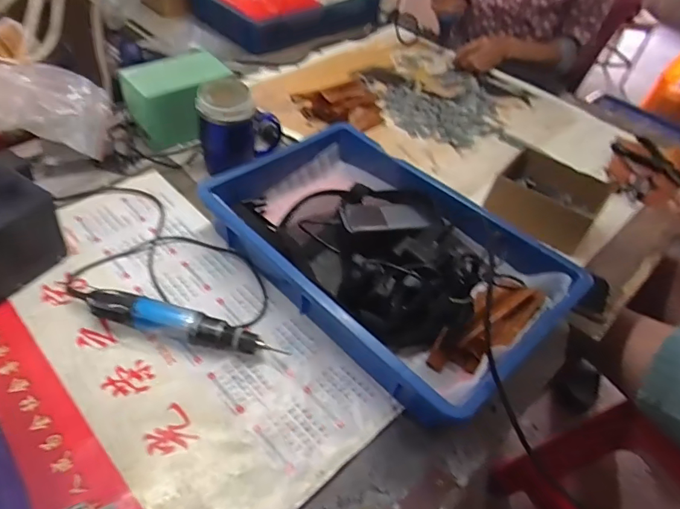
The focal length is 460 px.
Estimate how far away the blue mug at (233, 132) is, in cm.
71.1
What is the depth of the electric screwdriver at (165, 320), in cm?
54.1
